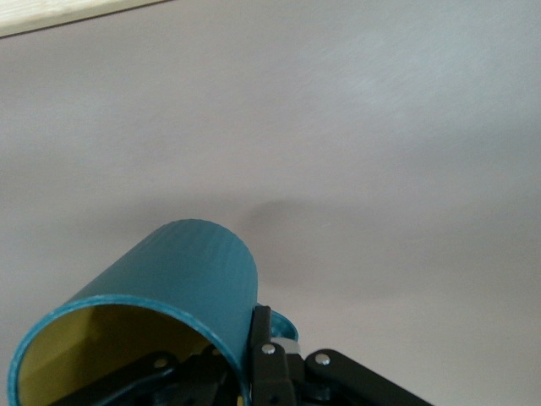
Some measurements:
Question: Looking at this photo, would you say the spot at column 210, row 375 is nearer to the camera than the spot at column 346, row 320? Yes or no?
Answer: Yes

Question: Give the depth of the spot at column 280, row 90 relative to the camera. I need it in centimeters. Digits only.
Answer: 25.7

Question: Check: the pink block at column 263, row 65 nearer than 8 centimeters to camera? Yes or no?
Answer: Not in the image

